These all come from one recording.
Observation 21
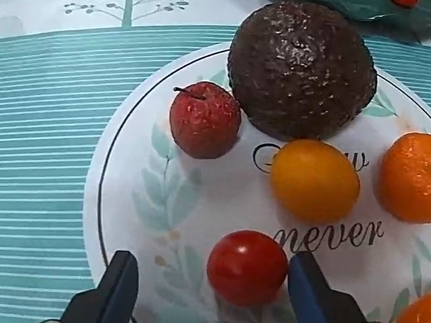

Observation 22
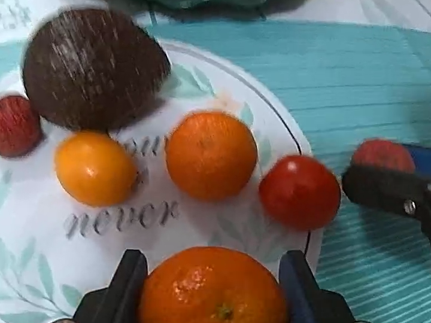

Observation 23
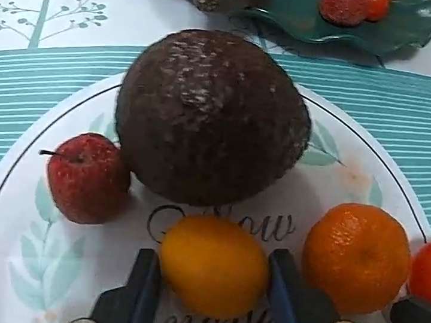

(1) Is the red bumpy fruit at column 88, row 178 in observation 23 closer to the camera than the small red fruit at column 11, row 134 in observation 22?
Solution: Yes
